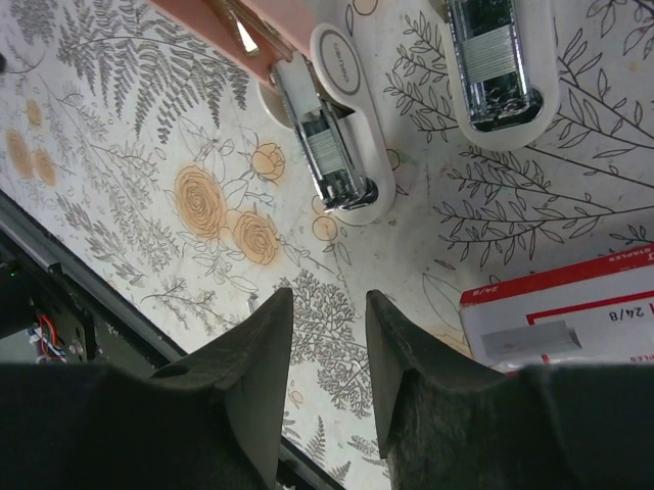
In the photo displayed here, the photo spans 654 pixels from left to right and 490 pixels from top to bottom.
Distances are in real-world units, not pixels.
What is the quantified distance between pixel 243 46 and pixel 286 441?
212mm

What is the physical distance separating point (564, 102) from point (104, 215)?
10.77 inches

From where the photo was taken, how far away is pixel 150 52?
0.20 m

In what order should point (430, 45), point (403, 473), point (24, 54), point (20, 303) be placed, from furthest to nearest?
point (20, 303) → point (24, 54) → point (430, 45) → point (403, 473)

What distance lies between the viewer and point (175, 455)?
47mm

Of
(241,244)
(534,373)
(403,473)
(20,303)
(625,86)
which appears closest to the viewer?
(534,373)

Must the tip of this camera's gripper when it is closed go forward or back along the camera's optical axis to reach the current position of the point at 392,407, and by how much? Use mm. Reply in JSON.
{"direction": "back", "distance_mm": 69}

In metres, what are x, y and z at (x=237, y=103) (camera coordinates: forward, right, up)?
(0.174, -0.041, 0.064)

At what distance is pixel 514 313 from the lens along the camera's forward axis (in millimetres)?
118

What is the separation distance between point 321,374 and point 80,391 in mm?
176

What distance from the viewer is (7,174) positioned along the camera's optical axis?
34.4 cm

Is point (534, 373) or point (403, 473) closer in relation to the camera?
point (534, 373)

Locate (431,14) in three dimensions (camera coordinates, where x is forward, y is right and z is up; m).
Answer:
(0.120, 0.031, 0.071)

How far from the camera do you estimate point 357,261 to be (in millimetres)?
166

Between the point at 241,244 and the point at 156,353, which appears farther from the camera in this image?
the point at 156,353

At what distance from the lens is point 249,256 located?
20.2 centimetres

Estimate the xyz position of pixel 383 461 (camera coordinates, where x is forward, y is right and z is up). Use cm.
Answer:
(9.7, 1.3, -5.2)

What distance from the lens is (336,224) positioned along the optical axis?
0.17 metres

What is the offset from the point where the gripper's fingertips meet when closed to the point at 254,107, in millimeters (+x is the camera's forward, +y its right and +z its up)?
(20, -31, 79)

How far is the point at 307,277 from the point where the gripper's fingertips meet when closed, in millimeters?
37

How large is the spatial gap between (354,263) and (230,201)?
2.84 inches

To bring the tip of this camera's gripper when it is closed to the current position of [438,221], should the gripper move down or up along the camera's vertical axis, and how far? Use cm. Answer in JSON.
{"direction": "up", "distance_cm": 2.9}

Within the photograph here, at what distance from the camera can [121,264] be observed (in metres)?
0.28

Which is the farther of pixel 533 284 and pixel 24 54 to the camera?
pixel 24 54

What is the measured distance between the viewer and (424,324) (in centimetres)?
15.7

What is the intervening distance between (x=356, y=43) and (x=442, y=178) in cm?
5.5

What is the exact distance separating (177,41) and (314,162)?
10.1cm
